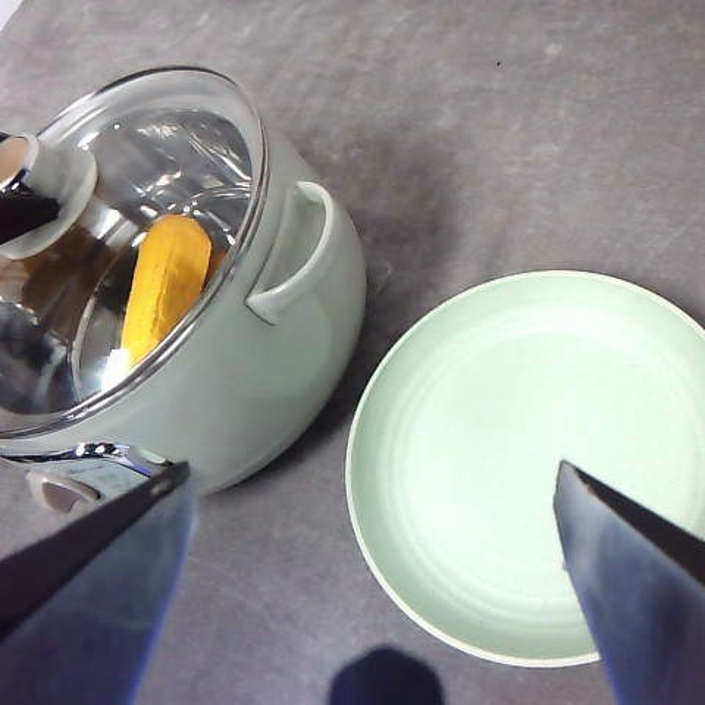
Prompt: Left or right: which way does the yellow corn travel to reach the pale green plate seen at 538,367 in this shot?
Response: Right.

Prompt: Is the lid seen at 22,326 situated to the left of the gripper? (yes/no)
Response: Yes.

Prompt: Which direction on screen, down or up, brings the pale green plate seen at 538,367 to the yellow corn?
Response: Up.

